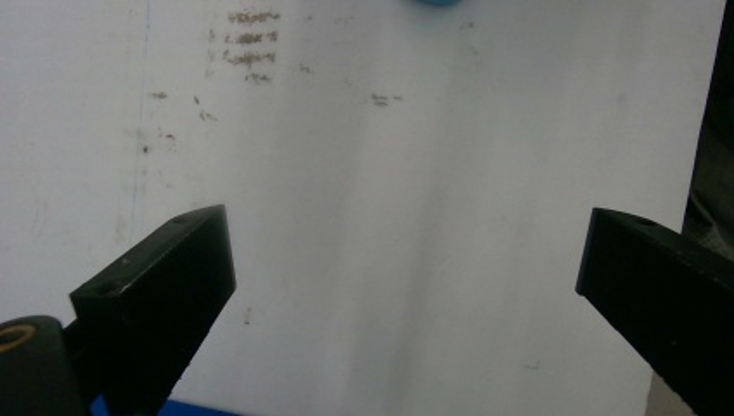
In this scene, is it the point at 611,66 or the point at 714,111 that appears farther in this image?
the point at 714,111

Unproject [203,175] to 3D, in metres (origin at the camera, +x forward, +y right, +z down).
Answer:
(0.213, -0.093, -0.018)

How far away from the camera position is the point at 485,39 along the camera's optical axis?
195 mm

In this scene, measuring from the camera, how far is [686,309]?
0.210 feet

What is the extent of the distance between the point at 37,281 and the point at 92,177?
0.074 meters

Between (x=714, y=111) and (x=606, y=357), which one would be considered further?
(x=714, y=111)

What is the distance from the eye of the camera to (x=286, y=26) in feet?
0.669

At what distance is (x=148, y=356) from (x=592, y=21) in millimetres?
231

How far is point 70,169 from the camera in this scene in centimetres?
22.1

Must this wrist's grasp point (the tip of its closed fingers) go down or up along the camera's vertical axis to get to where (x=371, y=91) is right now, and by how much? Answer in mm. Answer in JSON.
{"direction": "up", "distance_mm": 70}

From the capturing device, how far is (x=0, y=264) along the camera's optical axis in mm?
228

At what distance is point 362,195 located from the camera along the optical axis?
0.205 metres

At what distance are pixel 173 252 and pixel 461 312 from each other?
16.5 centimetres

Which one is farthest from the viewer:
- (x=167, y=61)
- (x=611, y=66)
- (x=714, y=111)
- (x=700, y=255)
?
(x=714, y=111)

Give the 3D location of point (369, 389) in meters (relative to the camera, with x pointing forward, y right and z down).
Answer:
(0.210, 0.001, 0.101)

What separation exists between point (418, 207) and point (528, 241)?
0.061 metres

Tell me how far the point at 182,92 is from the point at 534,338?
0.237 metres

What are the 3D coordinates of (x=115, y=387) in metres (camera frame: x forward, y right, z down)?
(0.064, -0.043, 0.031)

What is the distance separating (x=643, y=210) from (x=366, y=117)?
152 mm

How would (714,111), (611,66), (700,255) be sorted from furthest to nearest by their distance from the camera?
(714,111)
(611,66)
(700,255)

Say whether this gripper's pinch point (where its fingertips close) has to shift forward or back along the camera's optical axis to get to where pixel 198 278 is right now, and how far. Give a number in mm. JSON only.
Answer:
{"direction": "back", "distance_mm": 32}

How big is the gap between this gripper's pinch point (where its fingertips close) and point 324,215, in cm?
10.0

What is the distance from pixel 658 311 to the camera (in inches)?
2.75

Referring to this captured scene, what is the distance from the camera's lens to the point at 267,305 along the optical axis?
213 millimetres

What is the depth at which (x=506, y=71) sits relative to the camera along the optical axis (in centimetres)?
19.5

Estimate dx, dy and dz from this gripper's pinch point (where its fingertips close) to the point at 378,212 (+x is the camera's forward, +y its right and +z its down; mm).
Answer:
(91, -4, -5)
